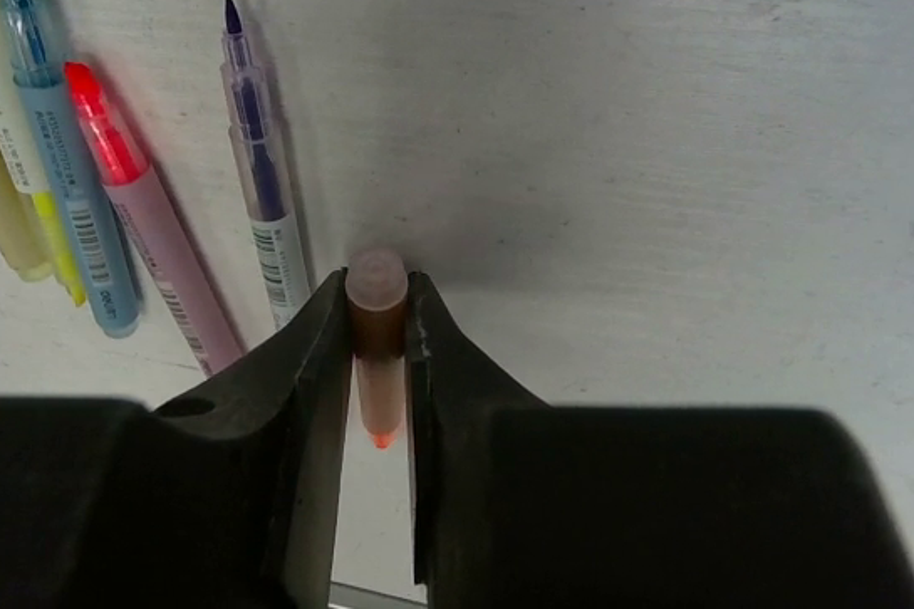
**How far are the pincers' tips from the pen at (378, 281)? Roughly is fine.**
2 cm

